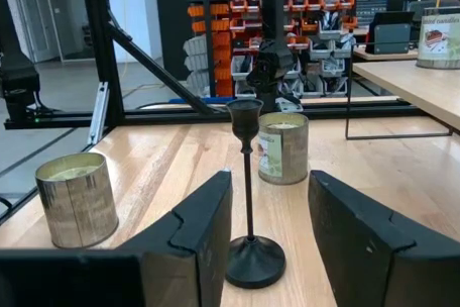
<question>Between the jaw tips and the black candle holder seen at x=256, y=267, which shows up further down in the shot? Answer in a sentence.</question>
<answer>The black candle holder seen at x=256, y=267 is further down in the shot.</answer>
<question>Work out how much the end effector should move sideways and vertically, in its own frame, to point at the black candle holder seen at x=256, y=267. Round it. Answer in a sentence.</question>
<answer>Shift 1 centimetre right and 18 centimetres down.</answer>
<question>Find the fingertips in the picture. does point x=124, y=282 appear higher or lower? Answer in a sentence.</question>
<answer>In the picture, point x=124, y=282 appears lower than the fingertips.</answer>
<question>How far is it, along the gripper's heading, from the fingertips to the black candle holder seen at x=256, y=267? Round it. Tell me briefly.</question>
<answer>15 centimetres forward.</answer>
